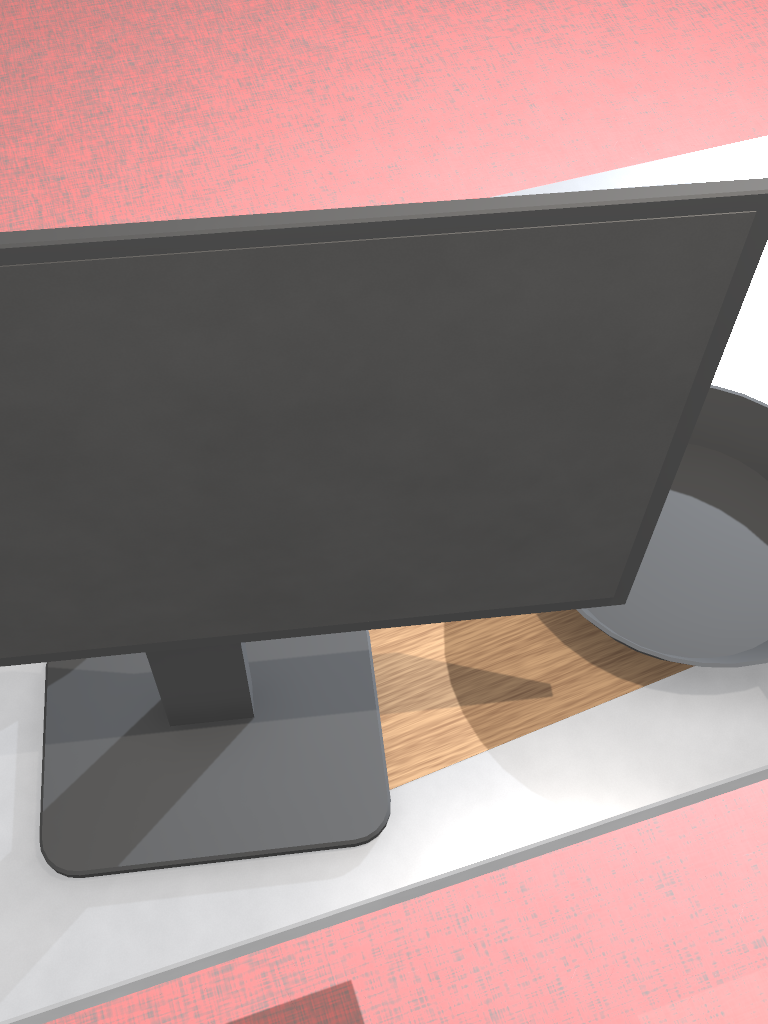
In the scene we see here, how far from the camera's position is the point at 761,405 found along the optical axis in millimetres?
887

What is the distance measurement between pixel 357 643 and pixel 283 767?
0.330 feet

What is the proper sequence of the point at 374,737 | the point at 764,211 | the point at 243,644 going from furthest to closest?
the point at 374,737 > the point at 243,644 > the point at 764,211

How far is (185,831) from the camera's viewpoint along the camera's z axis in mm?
737

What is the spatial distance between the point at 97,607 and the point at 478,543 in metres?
0.200

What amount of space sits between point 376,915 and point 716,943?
0.453m

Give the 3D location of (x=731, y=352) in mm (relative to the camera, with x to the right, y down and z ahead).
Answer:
(286, -131, 975)

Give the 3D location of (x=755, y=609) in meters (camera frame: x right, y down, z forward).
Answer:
(0.263, 0.069, 0.838)

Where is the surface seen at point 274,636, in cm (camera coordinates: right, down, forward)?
(-6.2, 7.0, 66.7)

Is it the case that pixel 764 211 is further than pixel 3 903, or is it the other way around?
pixel 3 903

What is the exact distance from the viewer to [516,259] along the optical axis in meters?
0.439

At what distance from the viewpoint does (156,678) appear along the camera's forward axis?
715 millimetres

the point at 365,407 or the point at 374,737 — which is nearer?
the point at 365,407

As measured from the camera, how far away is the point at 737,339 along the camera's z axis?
3.224ft

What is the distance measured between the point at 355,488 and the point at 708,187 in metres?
0.210

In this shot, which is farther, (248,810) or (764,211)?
(248,810)

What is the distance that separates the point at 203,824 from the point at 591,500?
33.2cm

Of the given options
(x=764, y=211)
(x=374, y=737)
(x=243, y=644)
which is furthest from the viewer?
(x=374, y=737)

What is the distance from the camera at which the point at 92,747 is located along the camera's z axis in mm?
766

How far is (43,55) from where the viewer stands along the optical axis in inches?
101.12

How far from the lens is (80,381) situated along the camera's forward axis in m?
0.467

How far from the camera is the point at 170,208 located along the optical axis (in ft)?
7.599

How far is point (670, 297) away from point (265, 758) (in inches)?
16.87
